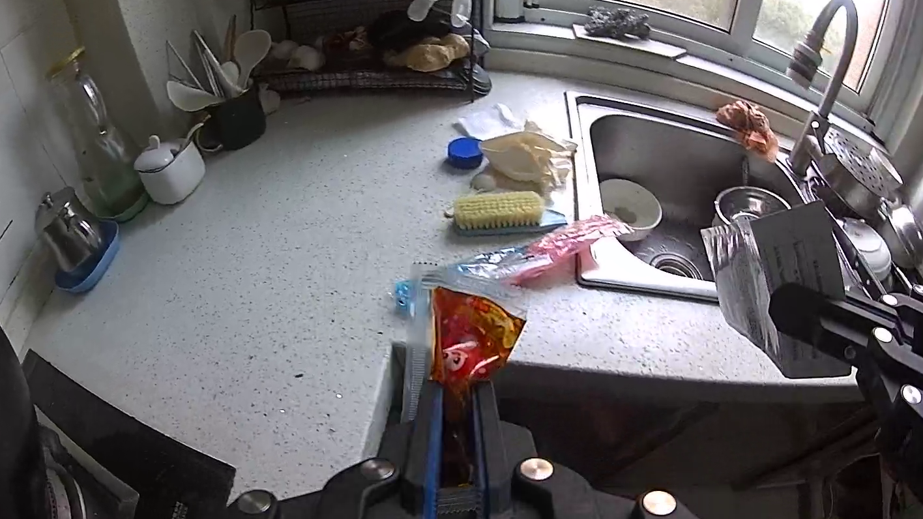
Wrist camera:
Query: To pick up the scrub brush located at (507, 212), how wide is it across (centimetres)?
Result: 4.3 centimetres
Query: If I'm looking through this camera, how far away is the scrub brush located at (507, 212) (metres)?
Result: 0.389 metres
